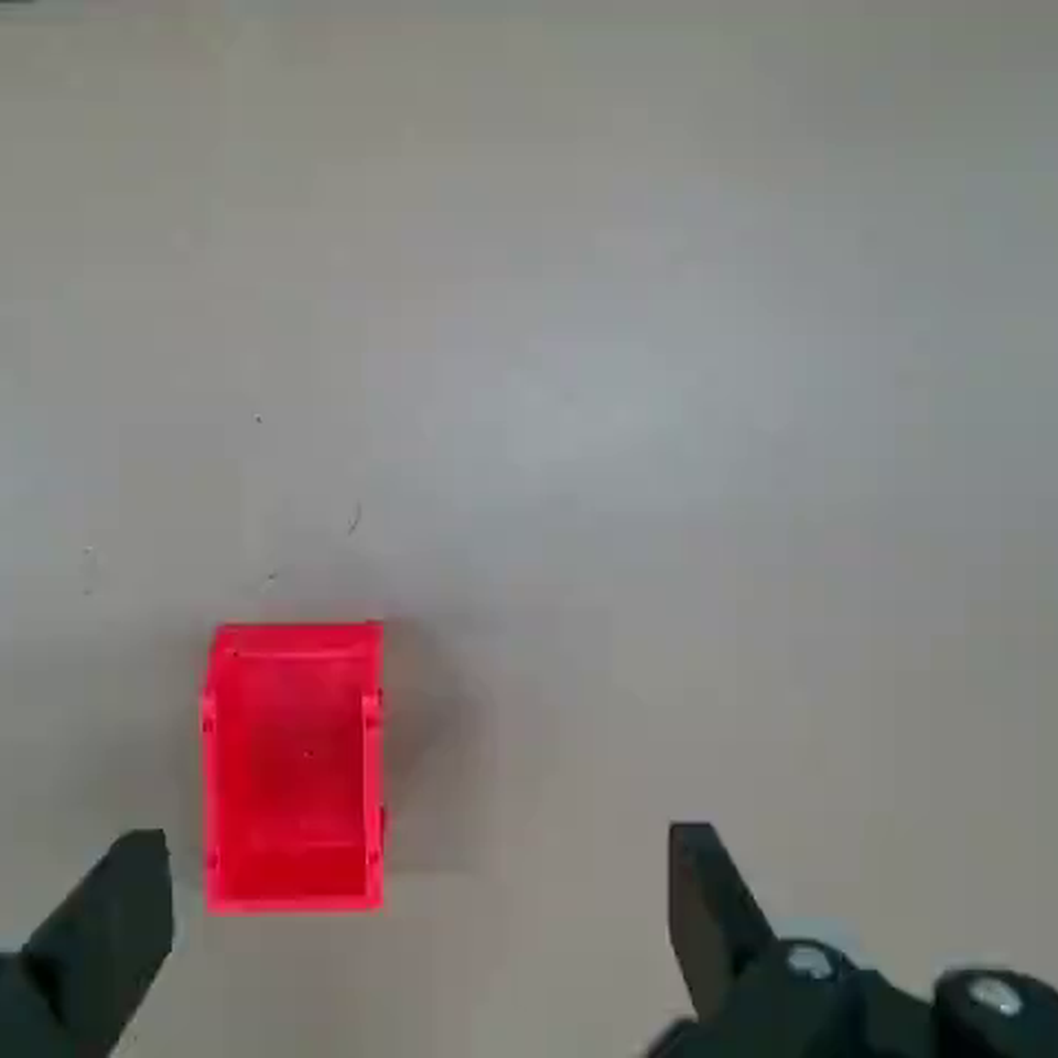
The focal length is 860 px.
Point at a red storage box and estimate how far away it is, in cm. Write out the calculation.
Pixel: (292, 699)
Edges: (290, 627), (293, 909)
Span in the image = √((293 - 290)² + (909 - 627)²) = 282 px
Real span ≈ 18.3 cm
Distance from the camera = focal length · real span / span in the image = 860 · 18.3 / 282 = 55.8 cm
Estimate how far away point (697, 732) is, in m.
0.618
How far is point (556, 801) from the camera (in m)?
0.619
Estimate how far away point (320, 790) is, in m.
0.611
